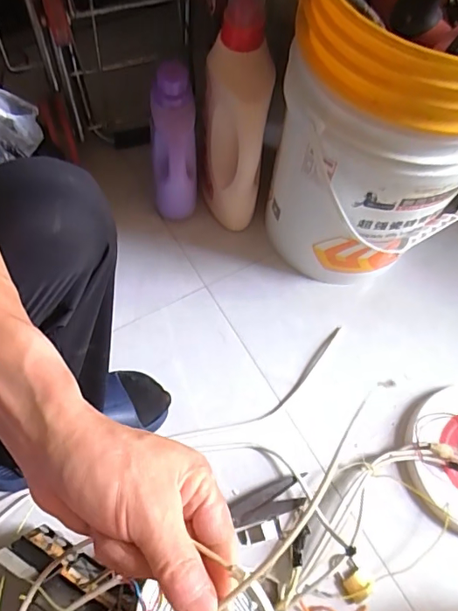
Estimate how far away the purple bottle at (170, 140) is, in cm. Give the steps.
Edge pixels: (171, 61), (175, 221)
Actual size ≈ 27.5 cm
Size in the image = √((175 - 171)² + (221 - 61)²) = 160 px
Focal length ≈ 490 px
Depth = focal length · actual size / size in the image = 490 · 27.5 / 160 = 84.2 cm
